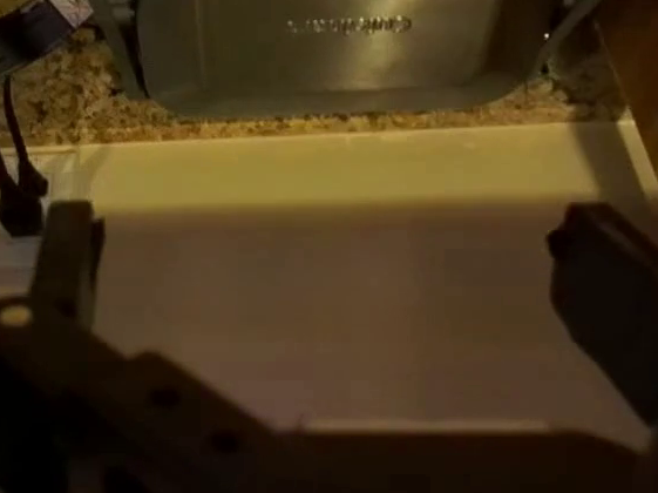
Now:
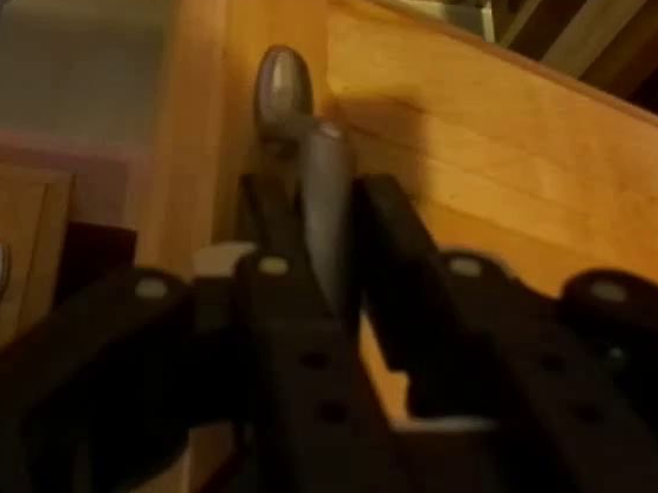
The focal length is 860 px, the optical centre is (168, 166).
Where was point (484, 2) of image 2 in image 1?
[621, 114]
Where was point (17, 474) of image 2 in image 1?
on the gripper
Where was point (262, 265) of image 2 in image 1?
on the gripper
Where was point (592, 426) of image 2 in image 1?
on the gripper
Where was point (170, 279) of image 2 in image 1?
on the gripper
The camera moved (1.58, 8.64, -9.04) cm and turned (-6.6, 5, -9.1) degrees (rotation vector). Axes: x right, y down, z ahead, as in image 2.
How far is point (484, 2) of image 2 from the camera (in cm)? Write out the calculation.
Match in image 1: (621, 114)
Lens distortion: small
Corrected for the turn = (621, 114) rotated by (6.6, -5, 9.1) degrees = (543, 83)
Parallax in y = 83 - 2 = 81 px
Pixels from centre = 83 - 166 = -83 px
Depth = (focal length * move down - pixels from centre * move ahead) / parallax = (860 * 8.64 - (-83) * (-9.04)) / 81 = (7430.4 - 750.32) / 81 = 6680.08 / 81 = 82.5 cm
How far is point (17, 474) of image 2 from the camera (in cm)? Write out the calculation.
Match in image 1: it moves with the camera, so can't triangulate
Depth ~ 8.7 cm
